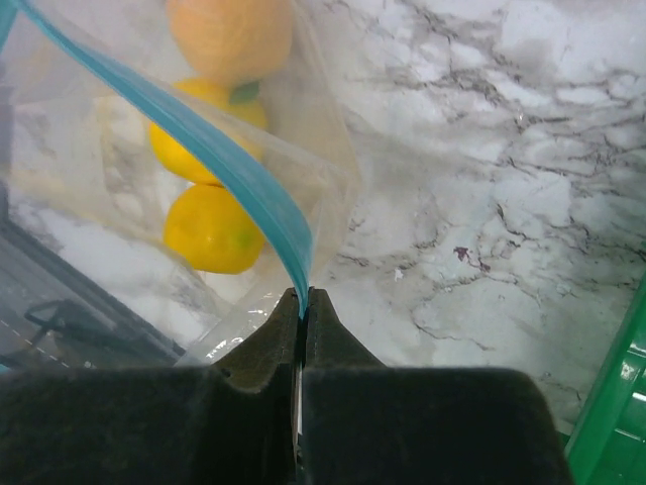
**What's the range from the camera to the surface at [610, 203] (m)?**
0.216

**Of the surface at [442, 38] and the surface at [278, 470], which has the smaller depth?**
surface at [278, 470]

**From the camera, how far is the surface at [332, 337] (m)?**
0.093

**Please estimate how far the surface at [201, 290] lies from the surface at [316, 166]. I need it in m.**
0.170

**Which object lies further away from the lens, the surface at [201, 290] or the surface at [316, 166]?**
surface at [201, 290]

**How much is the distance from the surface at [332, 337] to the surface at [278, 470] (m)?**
0.032

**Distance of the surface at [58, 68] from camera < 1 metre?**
yep

